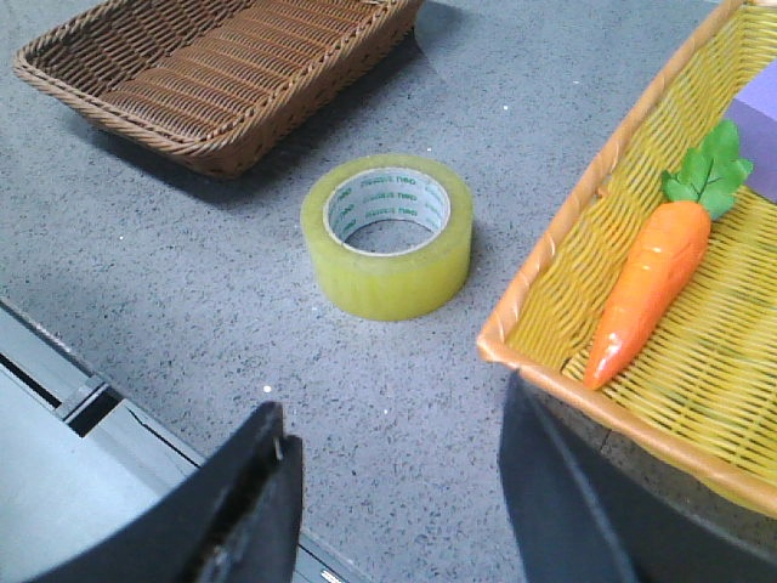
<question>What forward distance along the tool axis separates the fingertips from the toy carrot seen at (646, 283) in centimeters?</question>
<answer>around 22.2cm</answer>
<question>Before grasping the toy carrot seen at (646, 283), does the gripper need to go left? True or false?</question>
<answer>false</answer>
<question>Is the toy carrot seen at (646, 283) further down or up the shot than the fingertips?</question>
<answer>up</answer>
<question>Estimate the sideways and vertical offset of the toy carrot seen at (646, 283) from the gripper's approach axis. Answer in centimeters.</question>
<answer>right by 14.4cm and down by 5.2cm</answer>
